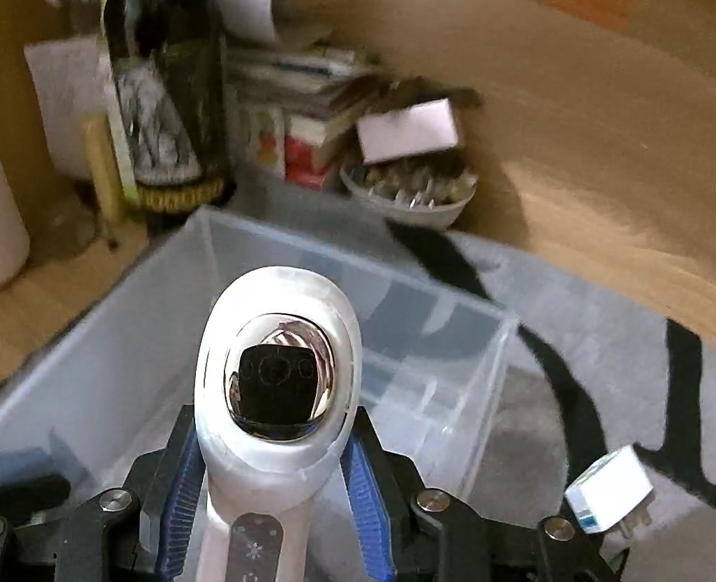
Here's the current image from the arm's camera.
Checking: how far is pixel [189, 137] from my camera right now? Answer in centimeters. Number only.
24.4
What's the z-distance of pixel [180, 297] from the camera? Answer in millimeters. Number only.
208
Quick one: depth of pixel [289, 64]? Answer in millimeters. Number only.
268
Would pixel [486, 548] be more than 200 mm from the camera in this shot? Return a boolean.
false
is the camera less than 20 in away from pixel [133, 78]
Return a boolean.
true
